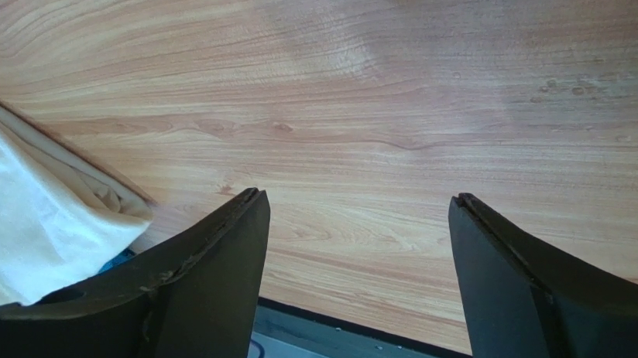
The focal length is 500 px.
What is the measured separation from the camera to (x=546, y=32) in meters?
0.119

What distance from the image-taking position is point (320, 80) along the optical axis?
0.178 metres

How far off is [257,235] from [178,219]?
1.008 feet

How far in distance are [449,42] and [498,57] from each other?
0.014 m

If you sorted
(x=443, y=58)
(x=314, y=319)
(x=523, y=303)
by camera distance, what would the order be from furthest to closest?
1. (x=314, y=319)
2. (x=443, y=58)
3. (x=523, y=303)

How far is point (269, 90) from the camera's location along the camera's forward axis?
7.87 inches

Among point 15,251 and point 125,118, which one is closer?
point 125,118

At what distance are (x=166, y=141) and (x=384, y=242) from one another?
0.137 meters

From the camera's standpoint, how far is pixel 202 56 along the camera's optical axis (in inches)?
7.94

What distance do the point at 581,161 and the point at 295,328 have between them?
0.475 meters

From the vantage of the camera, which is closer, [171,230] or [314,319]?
[171,230]

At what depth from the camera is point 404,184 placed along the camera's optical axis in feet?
0.701

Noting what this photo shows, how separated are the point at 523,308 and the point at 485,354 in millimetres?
33

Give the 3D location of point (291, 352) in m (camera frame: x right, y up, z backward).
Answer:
(-0.037, -0.244, -0.731)

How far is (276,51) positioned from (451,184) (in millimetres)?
86

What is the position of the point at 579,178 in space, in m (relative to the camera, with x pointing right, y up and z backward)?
(0.086, 0.000, -0.159)

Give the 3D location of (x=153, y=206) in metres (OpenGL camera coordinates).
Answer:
(-0.136, -0.022, -0.429)

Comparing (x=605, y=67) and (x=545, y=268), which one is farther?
(x=605, y=67)

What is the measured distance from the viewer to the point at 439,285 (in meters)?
0.292

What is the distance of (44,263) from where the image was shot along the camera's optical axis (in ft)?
1.490

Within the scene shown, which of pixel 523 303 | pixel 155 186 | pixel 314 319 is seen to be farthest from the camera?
pixel 314 319

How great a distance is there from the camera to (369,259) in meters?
0.307

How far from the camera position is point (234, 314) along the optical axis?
116 millimetres
